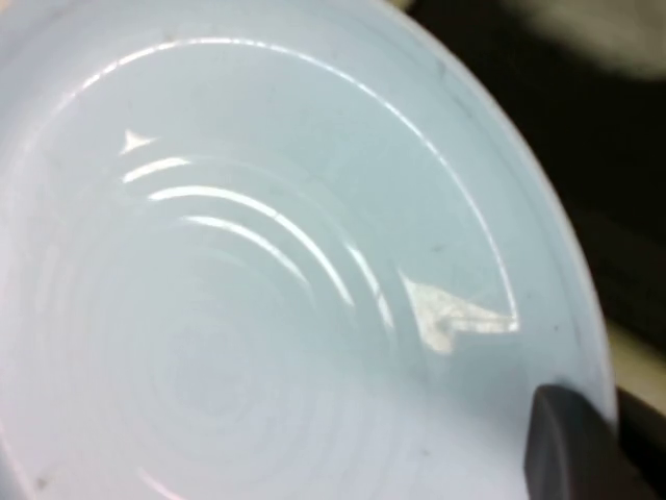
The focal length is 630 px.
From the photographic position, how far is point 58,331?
0.161 m

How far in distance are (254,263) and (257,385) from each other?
3.1 cm

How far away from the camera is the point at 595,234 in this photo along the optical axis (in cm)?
38.1

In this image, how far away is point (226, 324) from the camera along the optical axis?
0.507ft

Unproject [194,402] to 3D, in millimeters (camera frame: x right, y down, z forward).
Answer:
(-34, 35, 159)

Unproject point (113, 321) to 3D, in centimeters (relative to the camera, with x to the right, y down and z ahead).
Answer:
(-5.4, 1.4, 15.9)

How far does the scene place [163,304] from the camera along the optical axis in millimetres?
157

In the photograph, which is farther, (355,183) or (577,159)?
(577,159)

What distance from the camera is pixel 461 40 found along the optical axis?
46.1 cm

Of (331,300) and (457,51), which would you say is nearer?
(331,300)

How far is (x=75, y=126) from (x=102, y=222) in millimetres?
24

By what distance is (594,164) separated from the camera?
1.306 ft

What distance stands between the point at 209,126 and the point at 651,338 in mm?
313

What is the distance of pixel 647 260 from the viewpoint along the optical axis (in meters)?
0.366

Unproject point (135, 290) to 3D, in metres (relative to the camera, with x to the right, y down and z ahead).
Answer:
(-0.048, 0.006, 0.157)

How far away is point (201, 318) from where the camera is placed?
0.155 metres

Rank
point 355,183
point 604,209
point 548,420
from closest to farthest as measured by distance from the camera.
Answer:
1. point 548,420
2. point 355,183
3. point 604,209

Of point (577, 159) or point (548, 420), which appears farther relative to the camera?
point (577, 159)

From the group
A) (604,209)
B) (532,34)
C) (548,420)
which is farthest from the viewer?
(532,34)

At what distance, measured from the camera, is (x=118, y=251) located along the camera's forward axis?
6.19 inches

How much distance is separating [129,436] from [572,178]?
1.075 feet

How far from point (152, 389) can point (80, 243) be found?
4.1cm
